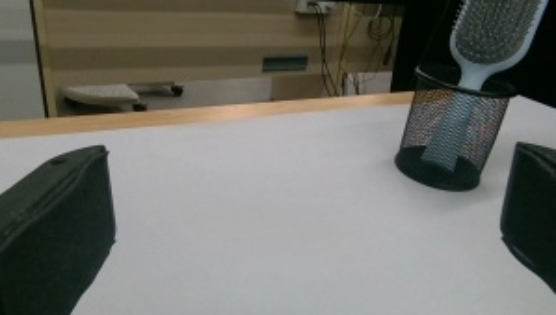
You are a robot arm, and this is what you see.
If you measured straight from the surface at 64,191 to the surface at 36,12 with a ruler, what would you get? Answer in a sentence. The direct distance between the surface at 64,191 and the surface at 36,12 works out to 53.4 inches.
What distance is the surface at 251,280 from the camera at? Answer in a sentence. The surface at 251,280 lies at roughly 9.7 inches from the camera.
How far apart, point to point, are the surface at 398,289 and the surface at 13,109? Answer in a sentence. The surface at 13,109 lies at a distance from the surface at 398,289 of about 52.4 inches.
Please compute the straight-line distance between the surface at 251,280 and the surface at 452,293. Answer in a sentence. The estimated distance from the surface at 452,293 to the surface at 251,280 is 4.9 inches.
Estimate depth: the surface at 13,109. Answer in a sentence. The distance between the lens and the surface at 13,109 is 47.7 inches.
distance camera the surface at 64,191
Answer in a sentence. The photo places the surface at 64,191 at a depth of 2.8 inches.
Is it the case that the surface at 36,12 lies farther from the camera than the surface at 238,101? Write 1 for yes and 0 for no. 0
